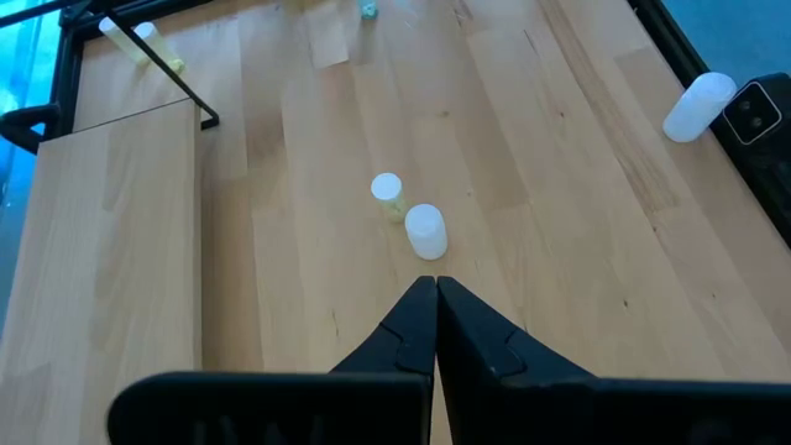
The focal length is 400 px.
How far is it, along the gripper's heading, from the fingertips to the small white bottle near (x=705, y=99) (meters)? 0.260 m along the approach axis.
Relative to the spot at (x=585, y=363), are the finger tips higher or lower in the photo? In the photo, the finger tips appear higher than the spot at (x=585, y=363).
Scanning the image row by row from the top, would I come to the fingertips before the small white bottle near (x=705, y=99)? No.
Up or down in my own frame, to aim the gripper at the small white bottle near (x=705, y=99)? For pointing at the small white bottle near (x=705, y=99), the required vertical shift in the gripper frame is up.
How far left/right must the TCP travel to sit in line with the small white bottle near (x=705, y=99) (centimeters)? 25.1 cm to the right to line up with the small white bottle near (x=705, y=99).
